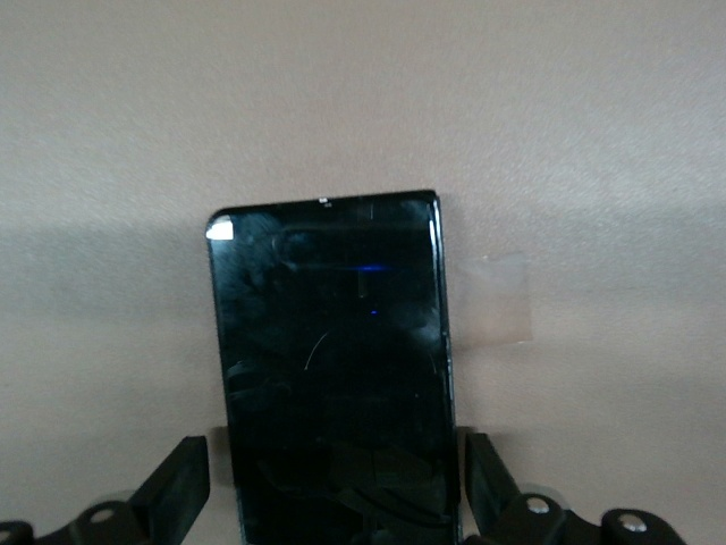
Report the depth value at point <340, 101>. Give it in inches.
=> 5.5
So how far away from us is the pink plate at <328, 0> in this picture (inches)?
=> not visible
